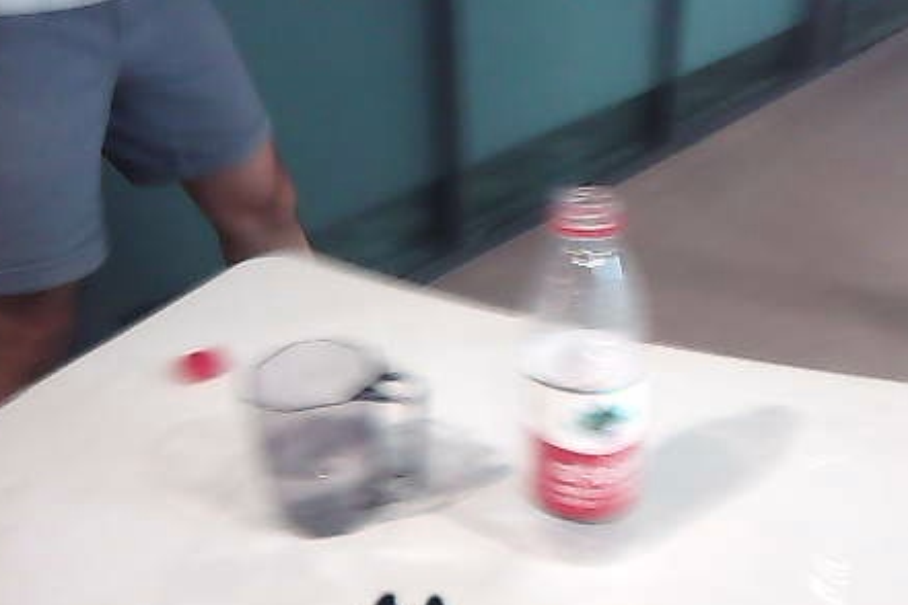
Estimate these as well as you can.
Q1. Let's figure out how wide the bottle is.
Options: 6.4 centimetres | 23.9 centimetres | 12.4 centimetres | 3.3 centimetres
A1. 6.4 centimetres

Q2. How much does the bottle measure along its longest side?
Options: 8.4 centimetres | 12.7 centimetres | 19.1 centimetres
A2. 19.1 centimetres

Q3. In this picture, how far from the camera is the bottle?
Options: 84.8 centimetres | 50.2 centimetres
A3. 50.2 centimetres

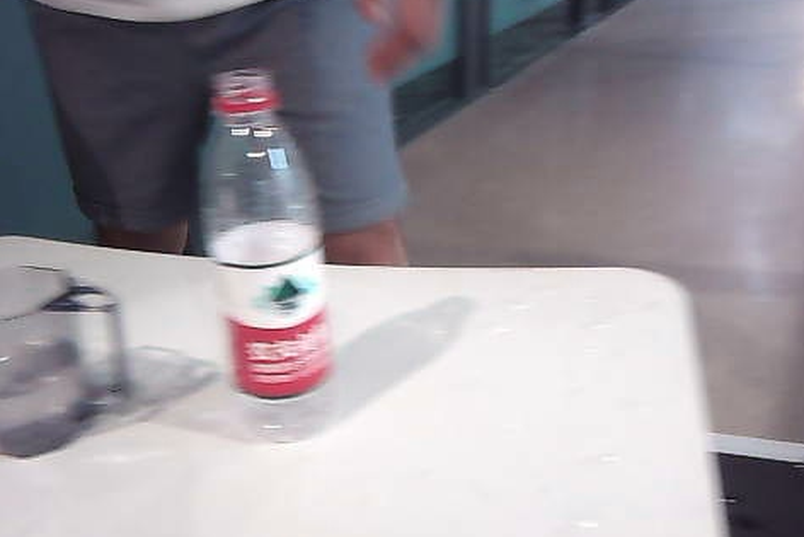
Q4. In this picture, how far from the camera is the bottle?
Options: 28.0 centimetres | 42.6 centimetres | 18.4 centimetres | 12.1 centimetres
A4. 42.6 centimetres

